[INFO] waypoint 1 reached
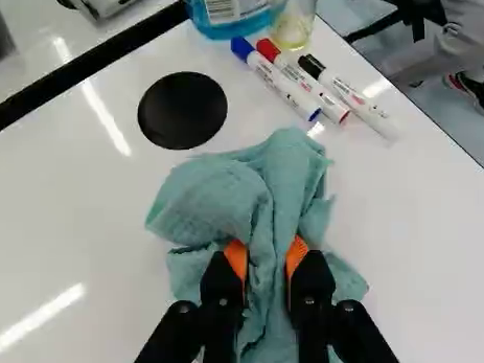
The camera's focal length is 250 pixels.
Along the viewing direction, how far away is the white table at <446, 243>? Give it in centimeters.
19.4 centimetres.
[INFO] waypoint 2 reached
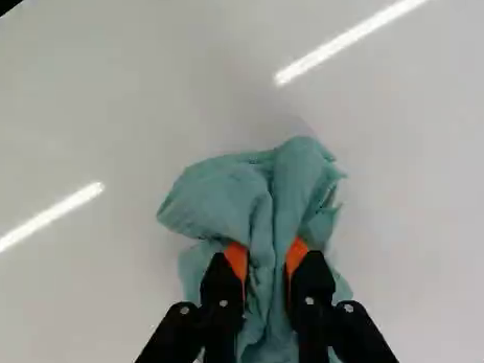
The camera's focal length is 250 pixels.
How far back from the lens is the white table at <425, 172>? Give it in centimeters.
24.6 centimetres.
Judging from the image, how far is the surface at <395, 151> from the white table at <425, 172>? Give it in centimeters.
3.7 centimetres.
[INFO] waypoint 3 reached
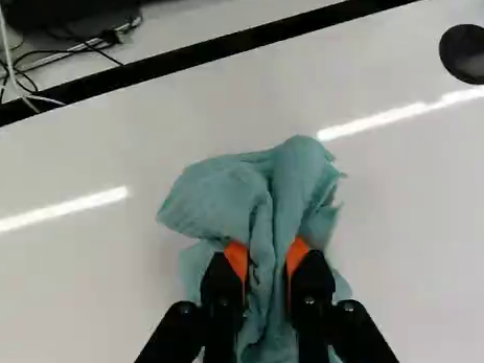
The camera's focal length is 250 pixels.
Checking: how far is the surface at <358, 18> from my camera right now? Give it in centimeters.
33.8 centimetres.
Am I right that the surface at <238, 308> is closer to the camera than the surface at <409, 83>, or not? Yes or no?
Yes.
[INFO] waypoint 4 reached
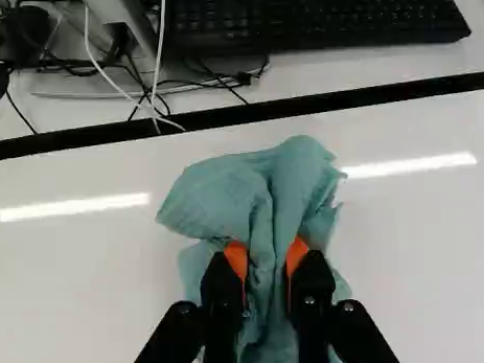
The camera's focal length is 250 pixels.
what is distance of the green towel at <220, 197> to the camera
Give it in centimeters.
13.3 centimetres.
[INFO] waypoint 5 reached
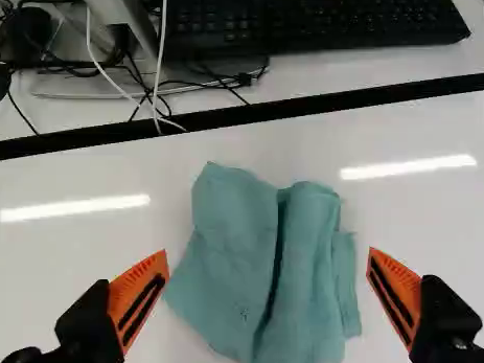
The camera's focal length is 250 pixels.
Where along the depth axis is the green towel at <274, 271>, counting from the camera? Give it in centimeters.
26.3 centimetres.
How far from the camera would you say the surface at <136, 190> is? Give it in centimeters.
33.4 centimetres.
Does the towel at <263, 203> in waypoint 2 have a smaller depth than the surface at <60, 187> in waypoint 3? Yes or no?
Yes.
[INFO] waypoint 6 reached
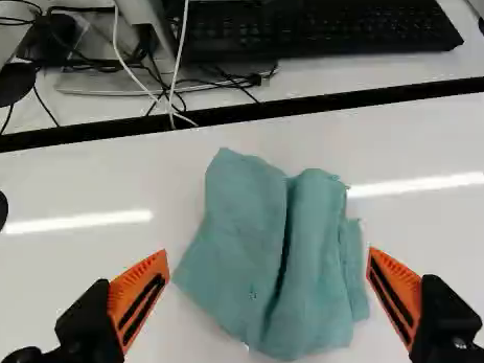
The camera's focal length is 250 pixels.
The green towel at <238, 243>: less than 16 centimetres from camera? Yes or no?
No.
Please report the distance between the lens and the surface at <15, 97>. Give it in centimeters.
41.7 centimetres.
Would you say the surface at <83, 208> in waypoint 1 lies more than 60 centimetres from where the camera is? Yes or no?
No.
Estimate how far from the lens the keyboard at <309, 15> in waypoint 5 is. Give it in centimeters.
36.5 centimetres.
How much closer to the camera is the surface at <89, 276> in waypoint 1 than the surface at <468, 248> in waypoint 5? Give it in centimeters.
5.2 centimetres.
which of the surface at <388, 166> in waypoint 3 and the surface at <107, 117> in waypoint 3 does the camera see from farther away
The surface at <107, 117> in waypoint 3.
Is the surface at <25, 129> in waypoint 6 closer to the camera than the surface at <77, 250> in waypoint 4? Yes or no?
No.
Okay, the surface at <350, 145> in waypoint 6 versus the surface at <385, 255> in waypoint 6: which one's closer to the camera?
The surface at <385, 255> in waypoint 6.
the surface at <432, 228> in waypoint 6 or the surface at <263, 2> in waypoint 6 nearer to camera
The surface at <432, 228> in waypoint 6.
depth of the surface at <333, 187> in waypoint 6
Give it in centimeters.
29.2 centimetres.
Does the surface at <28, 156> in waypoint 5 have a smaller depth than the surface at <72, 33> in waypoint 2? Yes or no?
No.
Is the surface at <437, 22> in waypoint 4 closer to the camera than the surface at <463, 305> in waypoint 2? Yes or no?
No.
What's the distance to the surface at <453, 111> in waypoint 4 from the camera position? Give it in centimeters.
33.1 centimetres.
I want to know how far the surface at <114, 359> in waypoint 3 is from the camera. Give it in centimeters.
26.6 centimetres.
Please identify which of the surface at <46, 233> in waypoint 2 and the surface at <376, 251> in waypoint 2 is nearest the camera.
The surface at <376, 251> in waypoint 2.
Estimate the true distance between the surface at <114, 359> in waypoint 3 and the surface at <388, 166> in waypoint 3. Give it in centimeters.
37.9 centimetres.
